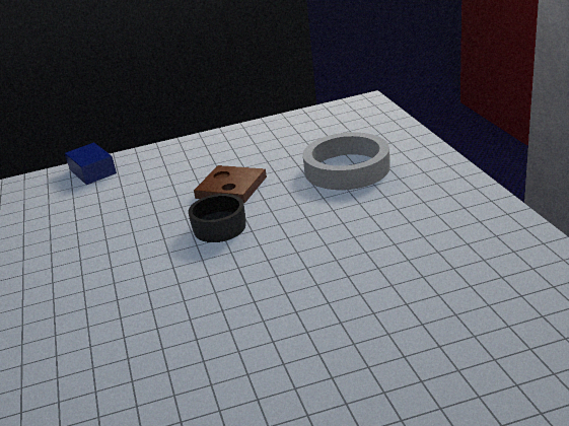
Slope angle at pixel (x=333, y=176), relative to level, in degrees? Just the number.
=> 90
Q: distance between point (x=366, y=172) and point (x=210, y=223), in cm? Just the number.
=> 18.5
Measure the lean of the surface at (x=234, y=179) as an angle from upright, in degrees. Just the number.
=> 87
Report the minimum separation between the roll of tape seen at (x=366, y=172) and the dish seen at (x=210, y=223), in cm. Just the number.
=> 9.7
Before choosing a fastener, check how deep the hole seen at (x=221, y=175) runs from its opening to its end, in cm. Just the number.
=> 0.4
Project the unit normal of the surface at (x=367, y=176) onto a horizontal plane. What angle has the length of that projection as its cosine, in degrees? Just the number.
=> 0
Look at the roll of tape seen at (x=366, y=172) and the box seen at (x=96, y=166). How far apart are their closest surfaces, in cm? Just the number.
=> 24.0
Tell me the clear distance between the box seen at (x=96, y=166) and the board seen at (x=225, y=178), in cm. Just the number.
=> 13.4
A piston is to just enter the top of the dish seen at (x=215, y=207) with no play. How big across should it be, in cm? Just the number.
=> 4.9
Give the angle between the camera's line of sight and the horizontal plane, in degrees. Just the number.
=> 30
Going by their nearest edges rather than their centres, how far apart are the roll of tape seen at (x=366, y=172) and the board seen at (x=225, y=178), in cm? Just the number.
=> 4.4
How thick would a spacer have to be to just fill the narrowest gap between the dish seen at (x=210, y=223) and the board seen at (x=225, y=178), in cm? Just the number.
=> 2.5
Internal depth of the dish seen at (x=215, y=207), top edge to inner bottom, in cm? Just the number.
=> 1.9
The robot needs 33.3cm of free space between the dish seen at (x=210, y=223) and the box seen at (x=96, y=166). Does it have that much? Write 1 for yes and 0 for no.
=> 0
